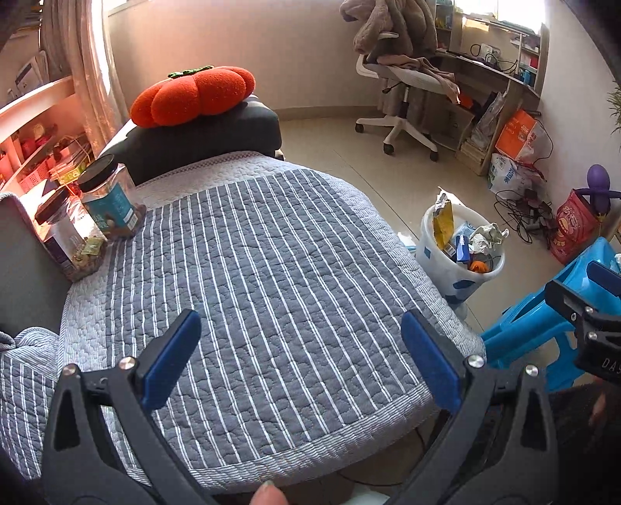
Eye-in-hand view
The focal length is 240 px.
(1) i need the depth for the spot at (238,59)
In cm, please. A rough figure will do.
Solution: 116 cm
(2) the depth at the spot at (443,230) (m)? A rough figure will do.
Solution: 0.36 m
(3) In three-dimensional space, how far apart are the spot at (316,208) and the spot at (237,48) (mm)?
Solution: 1407 mm
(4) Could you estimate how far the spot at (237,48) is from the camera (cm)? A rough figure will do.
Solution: 110 cm
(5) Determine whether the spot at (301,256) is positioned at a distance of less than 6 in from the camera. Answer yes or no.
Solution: no
